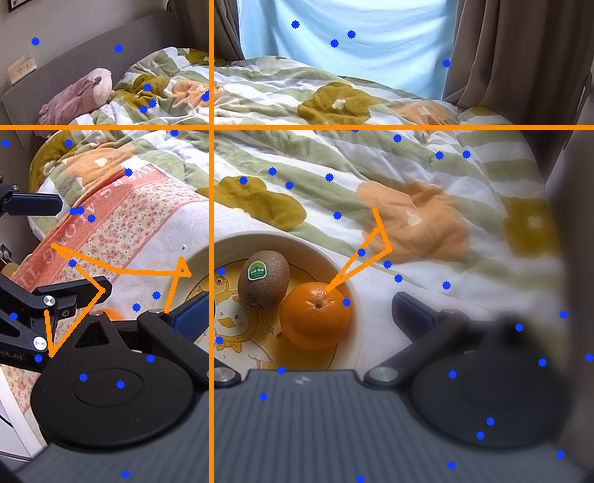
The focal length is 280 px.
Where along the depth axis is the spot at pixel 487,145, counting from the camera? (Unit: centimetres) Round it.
74 centimeters
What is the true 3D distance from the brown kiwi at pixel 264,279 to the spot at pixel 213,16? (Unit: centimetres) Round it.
153 centimeters
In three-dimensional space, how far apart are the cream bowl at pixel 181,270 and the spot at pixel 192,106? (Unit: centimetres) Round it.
86 centimeters
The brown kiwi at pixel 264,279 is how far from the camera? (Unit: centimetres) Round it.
25 centimeters
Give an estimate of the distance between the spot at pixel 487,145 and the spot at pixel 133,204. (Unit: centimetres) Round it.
98 centimeters
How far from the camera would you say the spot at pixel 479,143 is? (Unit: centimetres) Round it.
76 centimeters
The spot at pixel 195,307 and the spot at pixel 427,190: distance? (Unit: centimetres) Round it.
64 centimeters
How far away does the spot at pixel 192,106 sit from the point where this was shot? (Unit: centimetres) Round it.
91 centimeters
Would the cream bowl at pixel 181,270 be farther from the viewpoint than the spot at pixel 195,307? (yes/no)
yes
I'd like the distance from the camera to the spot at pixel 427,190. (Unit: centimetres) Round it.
63 centimeters
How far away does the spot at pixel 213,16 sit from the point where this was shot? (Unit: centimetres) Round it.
111 centimeters
